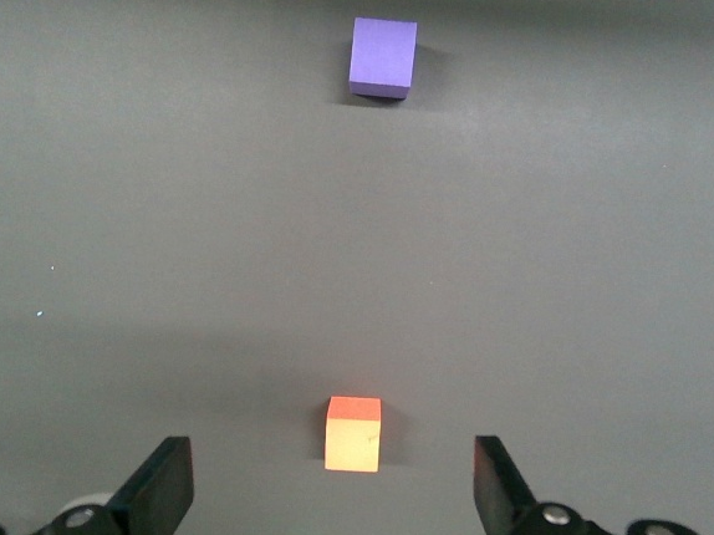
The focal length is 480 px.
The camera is fifty-six centimetres above the tabletop.
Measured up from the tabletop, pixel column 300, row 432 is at zero centimetres.
